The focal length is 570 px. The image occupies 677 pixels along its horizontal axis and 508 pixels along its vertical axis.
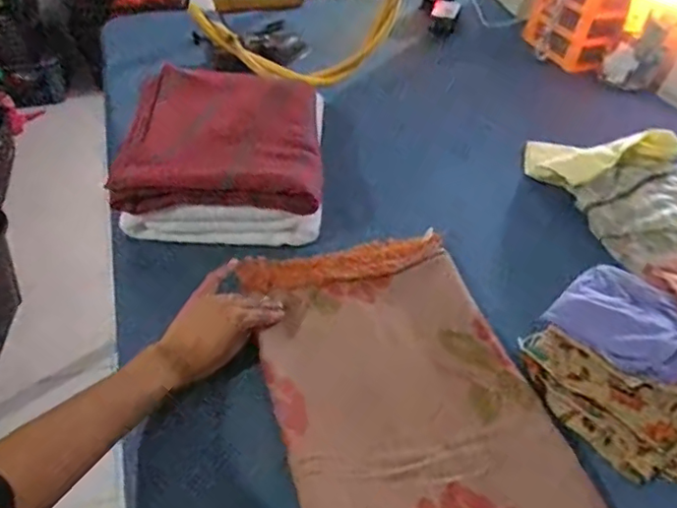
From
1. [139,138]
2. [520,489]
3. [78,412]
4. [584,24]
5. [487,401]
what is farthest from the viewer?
[584,24]

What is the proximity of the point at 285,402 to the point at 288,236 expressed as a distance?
0.238 metres

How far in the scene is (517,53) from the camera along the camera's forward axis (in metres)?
1.223

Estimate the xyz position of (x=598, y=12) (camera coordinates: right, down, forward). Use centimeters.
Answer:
(45.9, -42.9, 104.8)

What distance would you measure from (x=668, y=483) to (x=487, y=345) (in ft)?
0.631

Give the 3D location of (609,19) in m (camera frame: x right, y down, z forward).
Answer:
(0.473, -0.411, 1.038)

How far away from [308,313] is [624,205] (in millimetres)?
418

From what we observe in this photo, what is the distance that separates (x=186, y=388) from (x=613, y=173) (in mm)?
592

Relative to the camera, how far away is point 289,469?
20.23 inches

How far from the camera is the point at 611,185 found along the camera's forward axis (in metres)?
0.757

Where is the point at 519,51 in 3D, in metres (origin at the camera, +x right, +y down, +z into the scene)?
(0.375, -0.422, 1.223)

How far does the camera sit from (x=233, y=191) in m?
0.689

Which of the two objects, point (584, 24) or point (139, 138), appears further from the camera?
point (584, 24)

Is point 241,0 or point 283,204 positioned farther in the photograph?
point 241,0

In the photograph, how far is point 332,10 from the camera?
47.00 inches

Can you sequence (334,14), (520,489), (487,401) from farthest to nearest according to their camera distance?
1. (334,14)
2. (487,401)
3. (520,489)

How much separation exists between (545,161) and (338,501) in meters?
0.555

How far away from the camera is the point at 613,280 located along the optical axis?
640 millimetres

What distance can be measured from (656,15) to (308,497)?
3.254ft

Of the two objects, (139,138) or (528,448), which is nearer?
(528,448)

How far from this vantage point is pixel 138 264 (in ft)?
2.347

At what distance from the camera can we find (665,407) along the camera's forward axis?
0.556 metres

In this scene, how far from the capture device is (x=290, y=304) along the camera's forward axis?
2.128 feet
